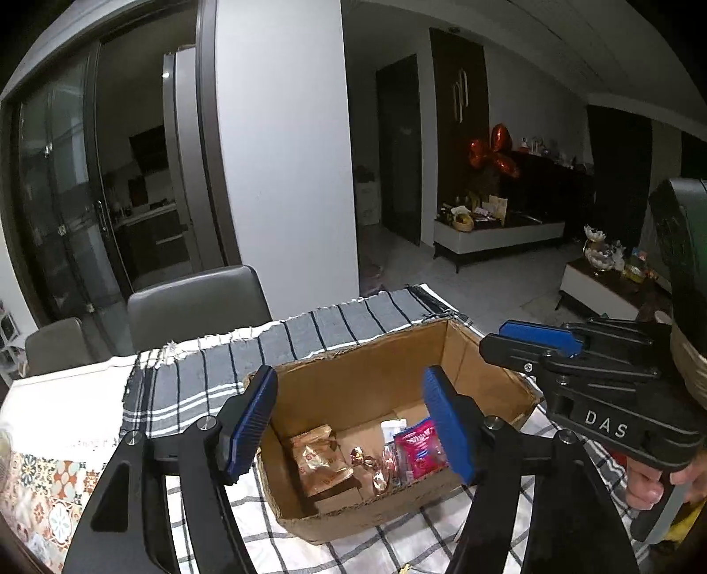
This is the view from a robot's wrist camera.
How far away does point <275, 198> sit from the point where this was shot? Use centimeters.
114
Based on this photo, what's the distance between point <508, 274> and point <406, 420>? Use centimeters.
234
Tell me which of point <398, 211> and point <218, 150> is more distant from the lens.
point <398, 211>
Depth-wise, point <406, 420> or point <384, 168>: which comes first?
point <406, 420>
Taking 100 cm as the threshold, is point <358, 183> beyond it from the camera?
yep
